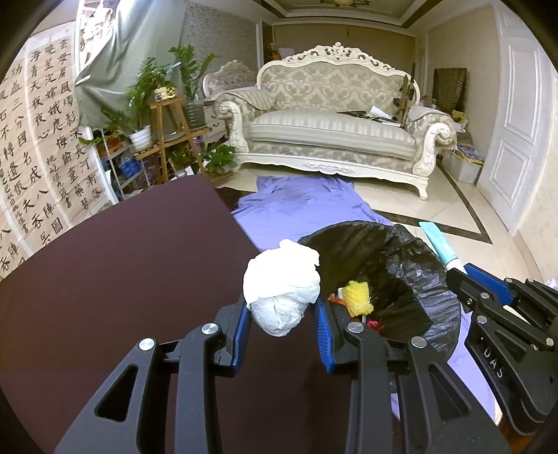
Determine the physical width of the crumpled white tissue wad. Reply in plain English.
I'd estimate 0.036 meters.
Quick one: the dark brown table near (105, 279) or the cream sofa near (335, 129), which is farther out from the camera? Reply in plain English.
The farther one is the cream sofa.
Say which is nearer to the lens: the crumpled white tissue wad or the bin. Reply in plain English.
Looks like the crumpled white tissue wad.
